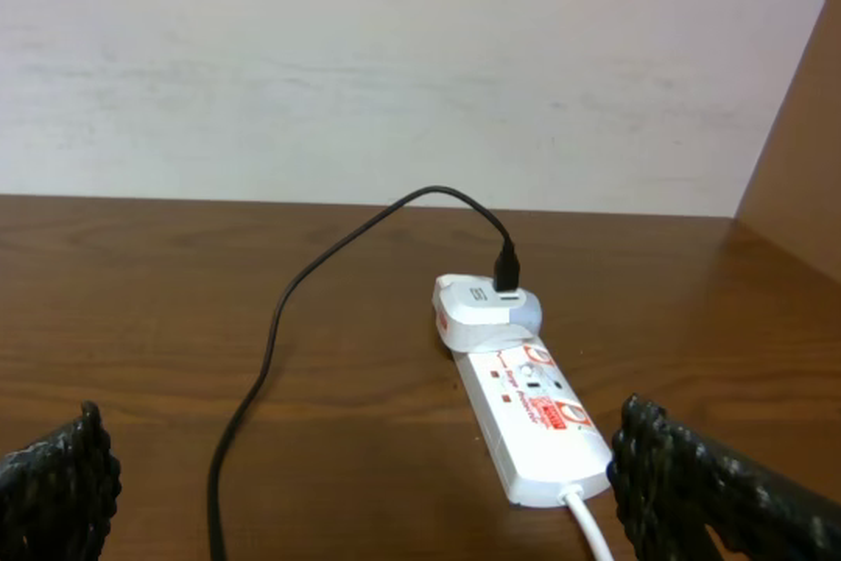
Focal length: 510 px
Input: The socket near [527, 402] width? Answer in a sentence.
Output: The socket near [527, 402] is approximately 6.5 cm in width.
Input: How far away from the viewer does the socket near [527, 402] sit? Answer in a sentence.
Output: In this image, the depth of the socket near [527, 402] is roughly 30.5 cm.
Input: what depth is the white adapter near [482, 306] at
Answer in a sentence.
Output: The range from the camera to the white adapter near [482, 306] is 33.7 cm.
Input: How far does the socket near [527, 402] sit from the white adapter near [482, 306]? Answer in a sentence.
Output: The white adapter near [482, 306] and the socket near [527, 402] are 6.8 cm apart.
